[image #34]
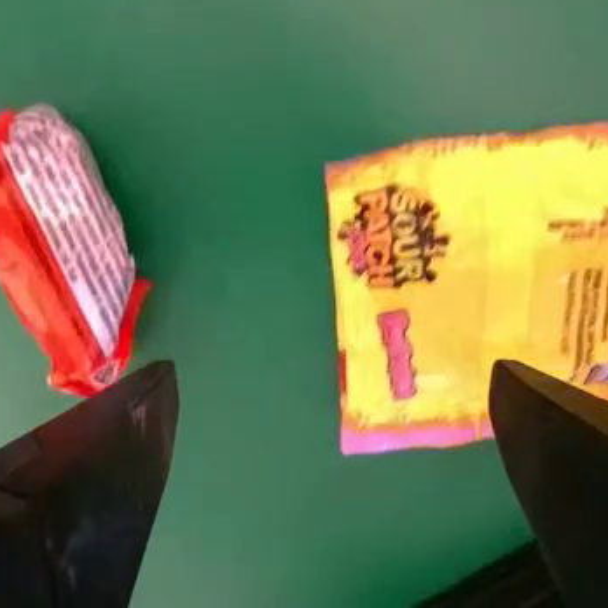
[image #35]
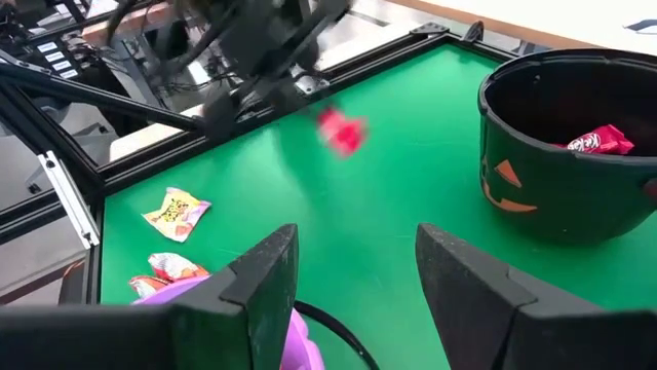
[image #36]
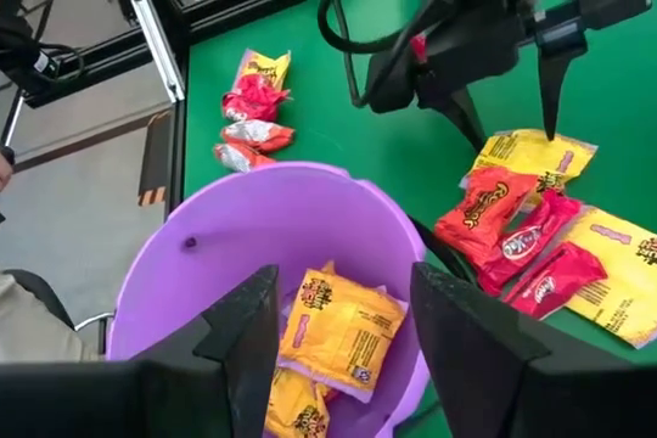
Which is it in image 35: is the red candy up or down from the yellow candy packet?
up

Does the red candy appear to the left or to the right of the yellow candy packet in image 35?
right

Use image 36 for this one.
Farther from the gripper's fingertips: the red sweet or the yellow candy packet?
the yellow candy packet

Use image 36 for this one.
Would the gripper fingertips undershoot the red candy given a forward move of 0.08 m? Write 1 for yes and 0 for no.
1

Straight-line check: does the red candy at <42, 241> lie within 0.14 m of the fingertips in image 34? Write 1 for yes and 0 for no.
1

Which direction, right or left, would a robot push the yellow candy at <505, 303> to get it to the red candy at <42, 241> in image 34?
left

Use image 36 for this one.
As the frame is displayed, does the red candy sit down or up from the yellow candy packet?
down

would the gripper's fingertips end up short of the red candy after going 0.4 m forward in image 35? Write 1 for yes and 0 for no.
0

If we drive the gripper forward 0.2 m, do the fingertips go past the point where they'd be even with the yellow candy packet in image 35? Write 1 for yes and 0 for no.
0

